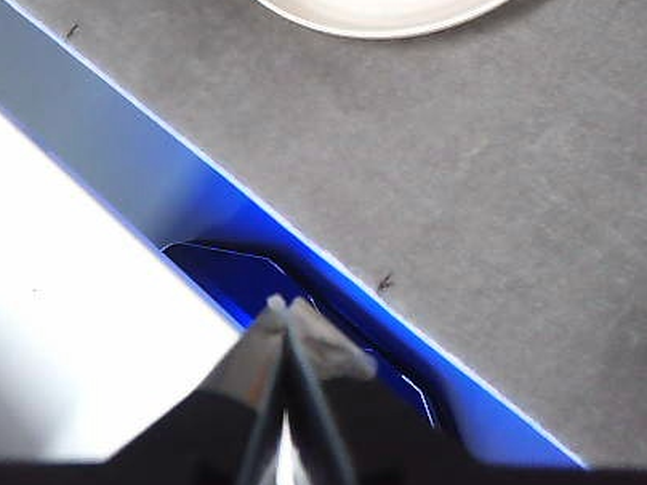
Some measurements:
- Please tell me the depth of pixel x=449, y=28 as seen from the camera. Round it.
- Approximately 34 centimeters.
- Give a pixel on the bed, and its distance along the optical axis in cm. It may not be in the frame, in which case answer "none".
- none
- Estimate depth: pixel x=484, y=125. Round it.
- Approximately 33 centimeters.
- Can you see the counter? True or false?
- True.
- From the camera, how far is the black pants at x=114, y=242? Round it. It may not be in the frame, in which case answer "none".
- none
